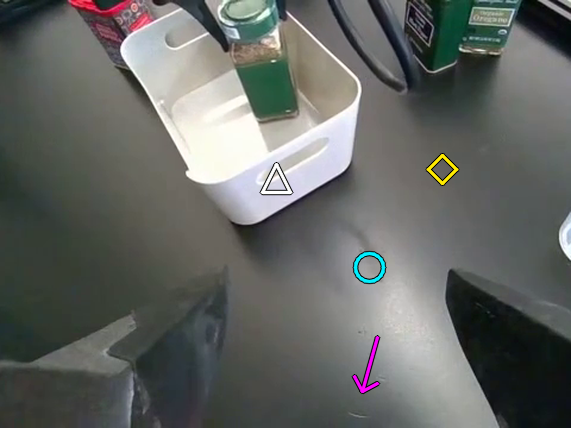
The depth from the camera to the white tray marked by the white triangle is 28.3 cm.
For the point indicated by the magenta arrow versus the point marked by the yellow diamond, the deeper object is the point marked by the yellow diamond.
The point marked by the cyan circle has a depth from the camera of 29.1 cm.
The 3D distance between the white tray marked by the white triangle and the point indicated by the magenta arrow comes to 15.8 cm.
